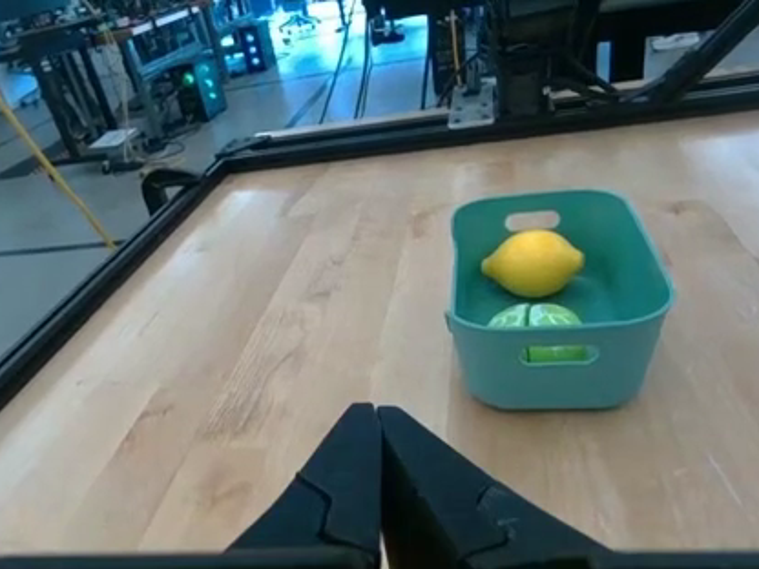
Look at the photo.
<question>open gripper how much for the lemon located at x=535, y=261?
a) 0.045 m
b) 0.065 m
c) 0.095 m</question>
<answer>a</answer>
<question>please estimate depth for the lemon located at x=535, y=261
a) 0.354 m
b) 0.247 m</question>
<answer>a</answer>
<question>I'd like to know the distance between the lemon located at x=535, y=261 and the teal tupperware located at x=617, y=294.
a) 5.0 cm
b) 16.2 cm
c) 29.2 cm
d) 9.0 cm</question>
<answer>a</answer>
